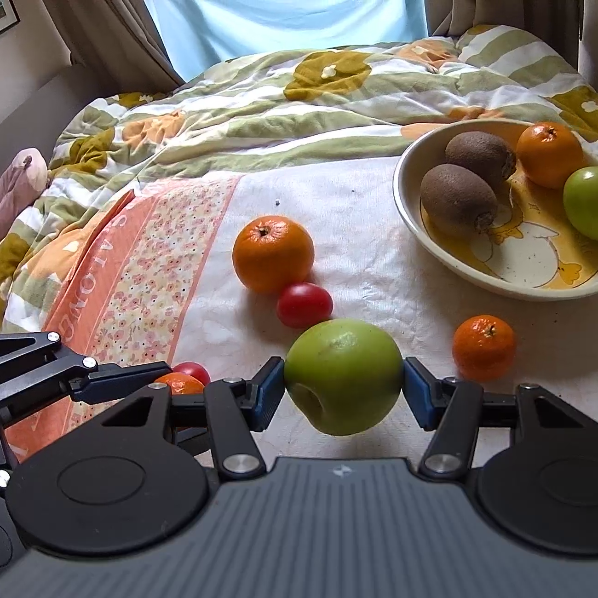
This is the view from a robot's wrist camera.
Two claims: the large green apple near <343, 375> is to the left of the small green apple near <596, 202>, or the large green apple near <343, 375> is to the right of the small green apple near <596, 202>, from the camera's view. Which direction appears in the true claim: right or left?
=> left
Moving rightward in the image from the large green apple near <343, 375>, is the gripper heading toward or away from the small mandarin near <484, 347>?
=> toward
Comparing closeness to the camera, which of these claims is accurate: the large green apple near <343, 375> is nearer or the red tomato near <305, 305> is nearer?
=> the large green apple is nearer
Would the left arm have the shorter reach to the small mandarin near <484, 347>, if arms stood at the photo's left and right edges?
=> no
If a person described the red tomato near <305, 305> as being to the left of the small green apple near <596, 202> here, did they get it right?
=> yes
